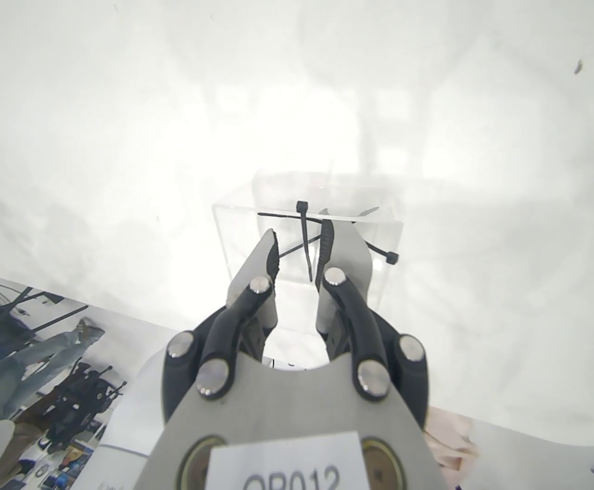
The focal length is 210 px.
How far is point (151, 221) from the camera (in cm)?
18.2
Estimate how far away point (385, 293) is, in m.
0.16
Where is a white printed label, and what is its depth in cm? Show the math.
Pixel: (287, 465)
Opposite edges: (209, 460), (363, 460)
Span in the image = 363 - 209 = 154 px
Real span ≈ 3.5 cm
Distance = focal length × real span / span in the image = 210 × 3.5 / 154 = 4.8 cm
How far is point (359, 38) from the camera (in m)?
0.09
